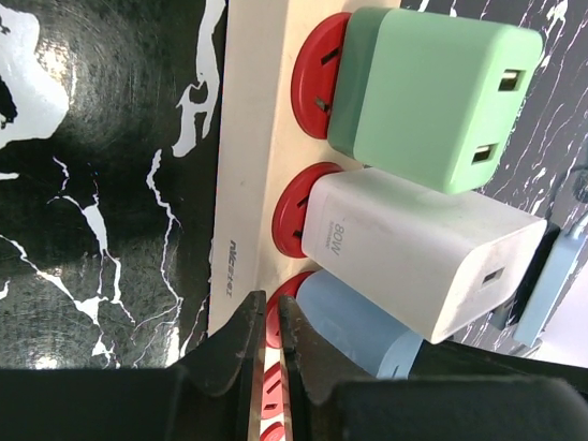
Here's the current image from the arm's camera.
If a waterline drawn on the image rose steadily from its bottom edge, which of the green adapter or the white plug would it reach last? Answer in JSON.

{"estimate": "the green adapter"}

In standard image coordinates, where y grows downward, which of the green adapter or the white plug has the smaller y value? Answer in JSON.

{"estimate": "the green adapter"}

